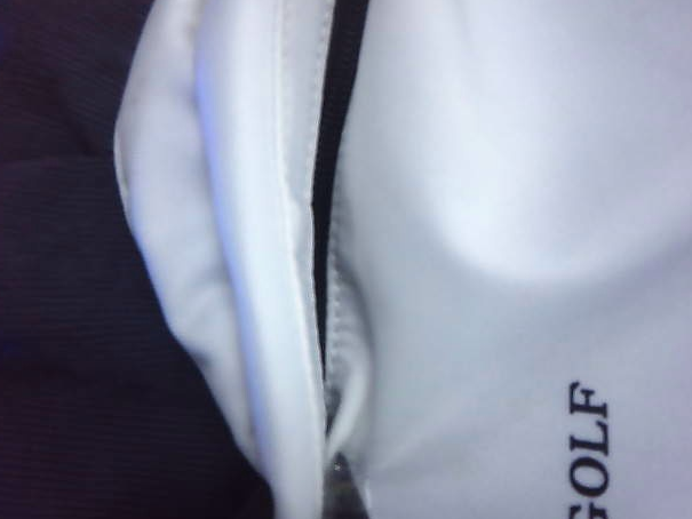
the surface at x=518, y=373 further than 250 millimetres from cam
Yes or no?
No
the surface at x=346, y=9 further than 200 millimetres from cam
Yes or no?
No
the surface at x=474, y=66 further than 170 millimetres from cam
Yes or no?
No
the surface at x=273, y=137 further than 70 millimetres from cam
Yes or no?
Yes
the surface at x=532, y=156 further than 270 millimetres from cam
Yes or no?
No
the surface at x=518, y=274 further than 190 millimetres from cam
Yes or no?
No
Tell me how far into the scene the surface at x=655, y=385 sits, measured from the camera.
103 millimetres
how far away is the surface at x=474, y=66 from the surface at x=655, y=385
77 millimetres
